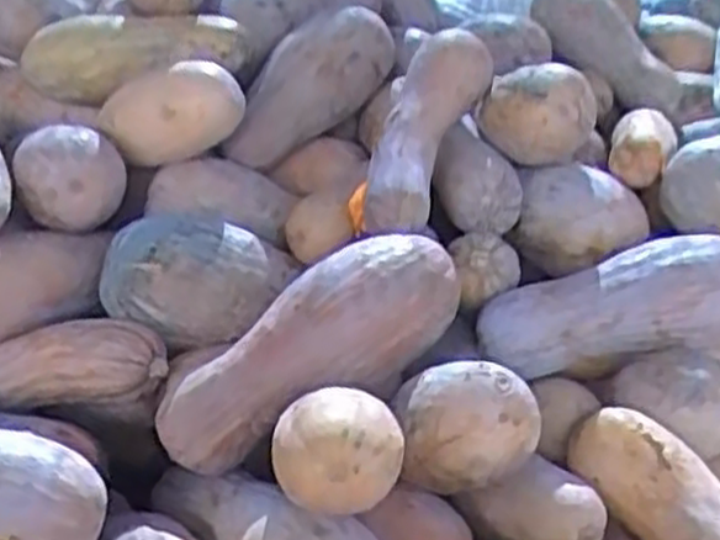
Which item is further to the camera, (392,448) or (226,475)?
(226,475)

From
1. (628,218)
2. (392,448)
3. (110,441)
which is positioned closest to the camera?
(392,448)

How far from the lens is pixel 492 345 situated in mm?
1393

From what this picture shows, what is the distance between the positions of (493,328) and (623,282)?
0.212 m

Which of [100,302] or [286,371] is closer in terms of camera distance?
[286,371]

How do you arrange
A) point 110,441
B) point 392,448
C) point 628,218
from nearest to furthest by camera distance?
point 392,448, point 110,441, point 628,218

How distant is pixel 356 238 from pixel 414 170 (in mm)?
123

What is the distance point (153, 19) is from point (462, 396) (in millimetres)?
813

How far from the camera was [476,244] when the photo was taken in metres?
1.441

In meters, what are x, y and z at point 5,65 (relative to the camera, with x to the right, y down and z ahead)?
(-0.571, -0.329, 1.607)

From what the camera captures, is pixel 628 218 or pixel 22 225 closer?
pixel 22 225

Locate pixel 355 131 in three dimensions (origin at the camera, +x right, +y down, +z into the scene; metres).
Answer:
(-0.007, -0.223, 1.583)

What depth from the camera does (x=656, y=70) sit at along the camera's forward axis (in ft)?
6.053

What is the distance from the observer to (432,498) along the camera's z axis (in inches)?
50.09

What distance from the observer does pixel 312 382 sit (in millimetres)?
1179

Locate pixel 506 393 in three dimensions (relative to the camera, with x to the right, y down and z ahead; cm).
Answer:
(17.7, 15.0, 118.8)

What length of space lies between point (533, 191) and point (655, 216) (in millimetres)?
253

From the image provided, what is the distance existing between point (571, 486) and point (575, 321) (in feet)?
0.979

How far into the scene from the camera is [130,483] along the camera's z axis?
134.6 cm

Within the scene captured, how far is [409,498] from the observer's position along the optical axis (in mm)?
1265

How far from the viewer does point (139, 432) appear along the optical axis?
1.329m

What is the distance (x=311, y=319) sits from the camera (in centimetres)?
126.6

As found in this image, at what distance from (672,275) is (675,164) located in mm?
287
